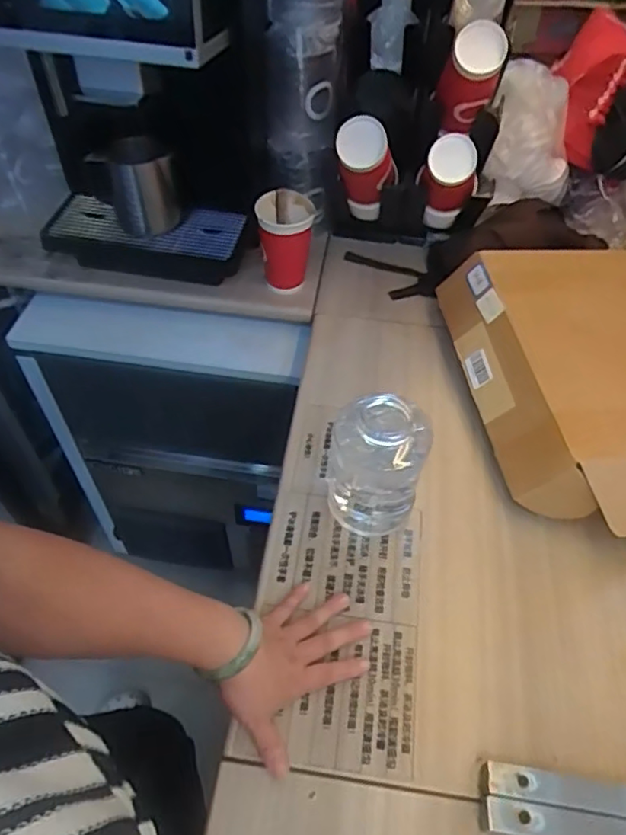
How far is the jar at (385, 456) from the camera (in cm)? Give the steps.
Opposite edges: (376, 394), (376, 536)
Physical size ≈ 15.4 cm
Size in the image = 536 - 394 = 142 px
Focal length ≈ 600 px
Distance from the camera = focal length * physical size / size in the image = 600 * 15.4 / 142 = 65.1 cm
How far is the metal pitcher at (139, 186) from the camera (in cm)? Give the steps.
Opposite edges: (118, 138), (169, 231)
Physical size ≈ 15.9 cm
Size in the image = sqrt((169 - 118)^2 + (231 - 138)^2) = 106 px
Distance from the camera = focal length * physical size / size in the image = 600 * 15.9 / 106 = 90.0 cm
